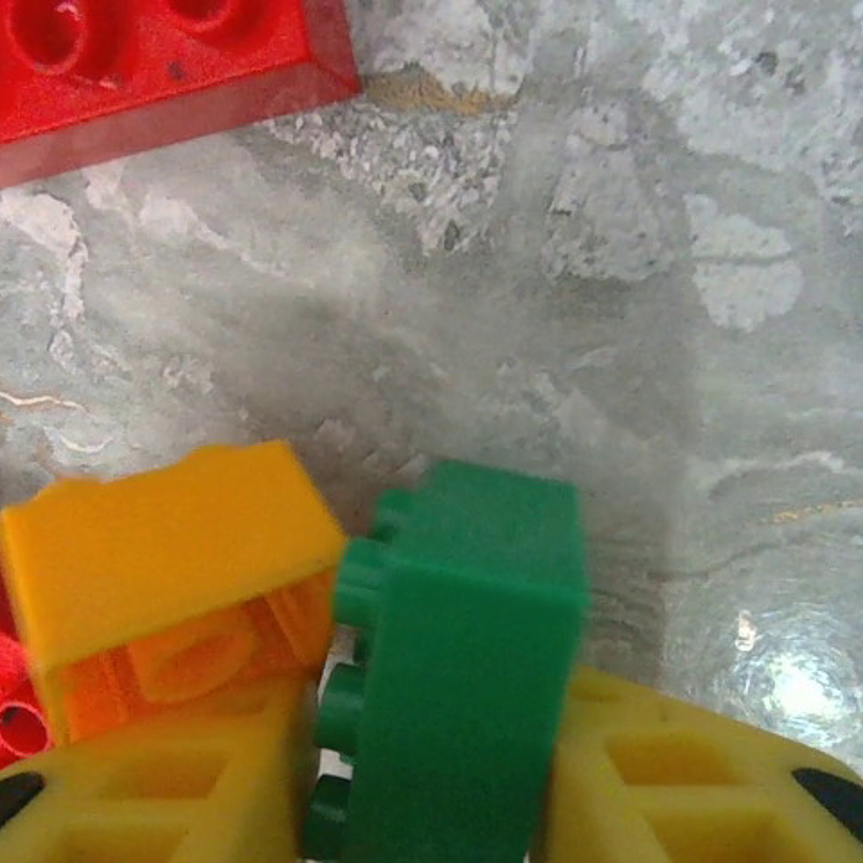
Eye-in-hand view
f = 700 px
> Is a gripper opening of 0.07 meters too small to fit around the orange lego seen at 169,585? (yes/no)
no
> With the green lego seen at 462,594 as the goal, is the required motion of the orange lego seen at 169,585 to the left or to the right in the image?
right
